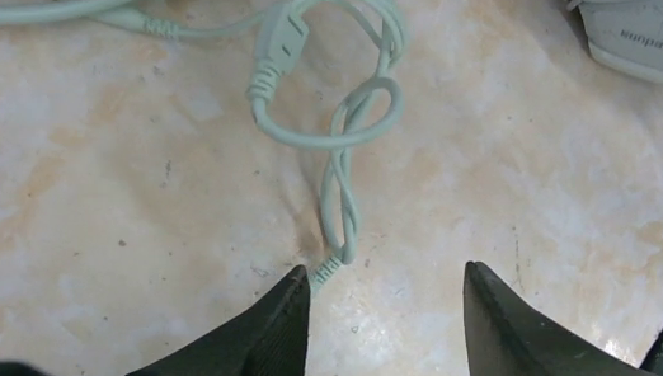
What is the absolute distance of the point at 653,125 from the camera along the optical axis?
33.7cm

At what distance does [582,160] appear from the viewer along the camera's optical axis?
11.98 inches

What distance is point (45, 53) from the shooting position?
0.686ft

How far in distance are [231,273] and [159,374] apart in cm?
14.2

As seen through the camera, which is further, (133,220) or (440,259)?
(440,259)

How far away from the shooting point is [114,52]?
21.9cm

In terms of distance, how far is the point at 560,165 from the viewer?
0.973ft

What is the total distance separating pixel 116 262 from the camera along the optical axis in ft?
0.663

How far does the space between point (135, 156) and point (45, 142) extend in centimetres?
2.9

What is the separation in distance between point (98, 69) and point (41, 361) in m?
0.105

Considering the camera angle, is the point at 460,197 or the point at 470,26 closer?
the point at 460,197

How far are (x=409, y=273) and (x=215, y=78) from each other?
0.118 metres

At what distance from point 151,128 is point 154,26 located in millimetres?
42

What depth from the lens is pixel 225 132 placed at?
0.228 meters

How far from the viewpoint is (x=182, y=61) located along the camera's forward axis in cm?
22.8

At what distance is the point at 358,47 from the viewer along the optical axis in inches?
10.30

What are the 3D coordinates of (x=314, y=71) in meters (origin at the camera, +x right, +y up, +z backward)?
(-0.007, 0.052, -0.250)

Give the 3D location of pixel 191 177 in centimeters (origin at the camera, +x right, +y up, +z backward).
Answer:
(-5.3, 0.4, -21.9)

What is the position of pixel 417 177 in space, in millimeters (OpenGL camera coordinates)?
(41, 5, -259)

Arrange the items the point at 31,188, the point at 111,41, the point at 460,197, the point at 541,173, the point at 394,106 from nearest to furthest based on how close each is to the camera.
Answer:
the point at 31,188
the point at 111,41
the point at 394,106
the point at 460,197
the point at 541,173

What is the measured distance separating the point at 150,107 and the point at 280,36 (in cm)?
6.1

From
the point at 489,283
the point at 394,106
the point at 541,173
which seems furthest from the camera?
the point at 541,173

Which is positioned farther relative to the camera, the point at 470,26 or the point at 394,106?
the point at 470,26
